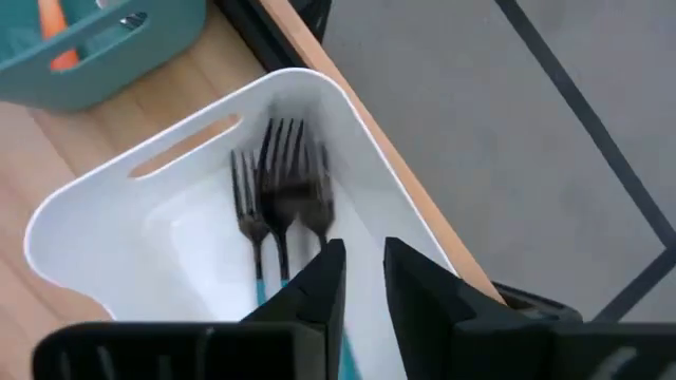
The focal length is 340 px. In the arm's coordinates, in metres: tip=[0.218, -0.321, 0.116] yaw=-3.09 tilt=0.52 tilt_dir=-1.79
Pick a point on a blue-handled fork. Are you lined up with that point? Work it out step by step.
Blue-handled fork: pixel (282, 211)
Where the gripper would land: (324, 245)
Error right in the picture ≈ -0.027 m
Error up in the picture ≈ 0.020 m
Picture right, in the arm's axes = (cos(yaw), sin(yaw)) = (cos(-3.09), sin(-3.09)) = (-0.999, -0.052)
Picture up, in the arm's axes = (-sin(yaw), cos(yaw)) = (0.052, -0.999)
Move = error right × picture right + error up × picture up = -0.027 × (-0.999, -0.052) + 0.020 × (0.052, -0.999) = (0.028, -0.019) m
Target = tip + move = (0.218, -0.321) + (0.028, -0.019) = (0.246, -0.340) m
Distance to move = √(0.028² + (-0.019)²) = 0.034 m
Lined up (within 0.02 m)? 0.034 ≥ 0.02, so no
